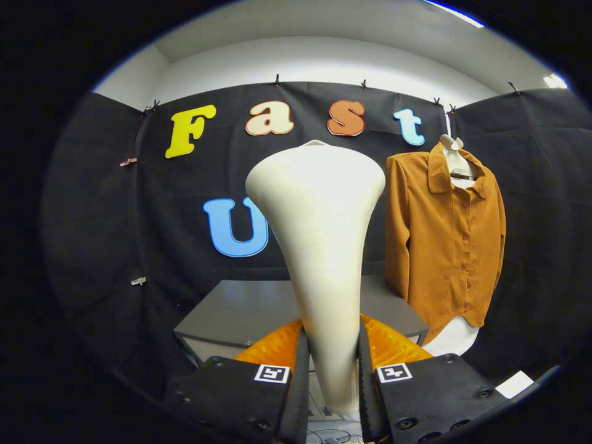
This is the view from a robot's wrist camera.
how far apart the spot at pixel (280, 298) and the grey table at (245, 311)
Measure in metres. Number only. 0.10
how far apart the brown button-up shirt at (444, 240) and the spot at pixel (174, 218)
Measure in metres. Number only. 1.08
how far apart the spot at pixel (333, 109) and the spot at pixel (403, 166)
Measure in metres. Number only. 0.74
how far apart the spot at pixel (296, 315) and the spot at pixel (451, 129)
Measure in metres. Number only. 1.71
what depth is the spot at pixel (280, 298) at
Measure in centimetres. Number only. 47
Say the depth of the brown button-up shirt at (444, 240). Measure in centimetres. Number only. 39
